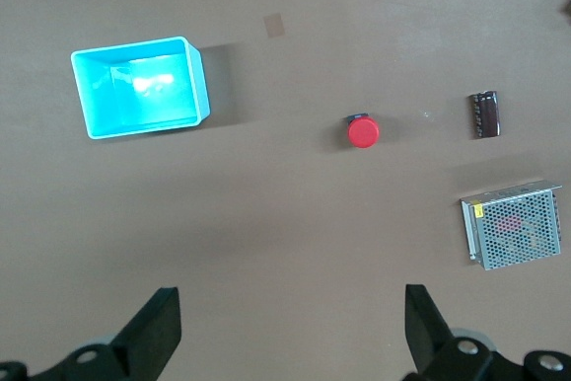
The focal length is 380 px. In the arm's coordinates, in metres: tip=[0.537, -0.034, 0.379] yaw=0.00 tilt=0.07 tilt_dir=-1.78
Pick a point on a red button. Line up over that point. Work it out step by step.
Red button: at (364, 132)
Spot straight below the gripper: (315, 150)
Error right in the picture: about 0.062 m
Error up in the picture: about 0.033 m
Picture right, in the arm's axes = (cos(yaw), sin(yaw)) = (cos(0.00), sin(0.00)) = (1.000, 0.000)
Picture up, in the arm's axes = (-sin(yaw), cos(yaw)) = (0.000, 1.000)
Move = error right * picture right + error up * picture up = 0.062 * (1.000, 0.000) + 0.033 * (0.000, 1.000) = (0.062, 0.033) m
Goal = tip + move = (0.537, -0.034) + (0.062, 0.033) = (0.599, -0.001) m
Length of the move = sqrt(0.062^2 + 0.033^2) = 0.070 m
Lined up before moving (within 0.02 m)? 0.070 >= 0.02, so no
